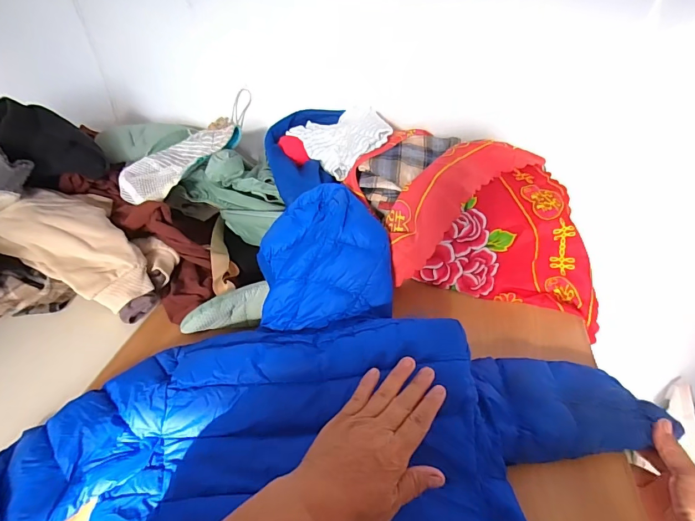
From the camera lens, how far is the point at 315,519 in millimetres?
284

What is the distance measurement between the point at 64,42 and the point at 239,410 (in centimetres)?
109.1

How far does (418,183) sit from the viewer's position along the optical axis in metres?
0.572

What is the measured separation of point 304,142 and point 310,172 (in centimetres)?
8.3

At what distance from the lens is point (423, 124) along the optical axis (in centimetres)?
77.9

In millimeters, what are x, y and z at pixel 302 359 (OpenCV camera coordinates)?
(-50, 110, 450)

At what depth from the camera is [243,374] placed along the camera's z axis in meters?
0.443

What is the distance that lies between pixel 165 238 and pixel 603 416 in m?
0.599

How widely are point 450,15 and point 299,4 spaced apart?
10.13 inches

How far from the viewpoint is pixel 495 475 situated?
0.377m

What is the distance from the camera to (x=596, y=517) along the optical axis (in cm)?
37.8

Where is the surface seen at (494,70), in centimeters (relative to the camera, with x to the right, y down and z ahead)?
(25.2, -32.6, 69.5)

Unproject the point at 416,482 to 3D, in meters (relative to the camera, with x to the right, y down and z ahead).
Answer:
(0.056, 0.180, 0.328)

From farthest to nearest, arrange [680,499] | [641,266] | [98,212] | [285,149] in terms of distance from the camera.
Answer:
[641,266] > [285,149] > [98,212] > [680,499]

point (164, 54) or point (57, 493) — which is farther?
point (164, 54)

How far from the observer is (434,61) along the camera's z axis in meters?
0.737

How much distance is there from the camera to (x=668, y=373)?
3.401 ft

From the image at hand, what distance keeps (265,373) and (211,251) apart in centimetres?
24.0

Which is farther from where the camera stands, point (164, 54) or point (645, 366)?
point (645, 366)

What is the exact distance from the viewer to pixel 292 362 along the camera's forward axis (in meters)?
0.448

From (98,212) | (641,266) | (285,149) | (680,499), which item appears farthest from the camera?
(641,266)

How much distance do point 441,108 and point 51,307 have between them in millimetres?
714

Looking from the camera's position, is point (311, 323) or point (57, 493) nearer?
point (57, 493)
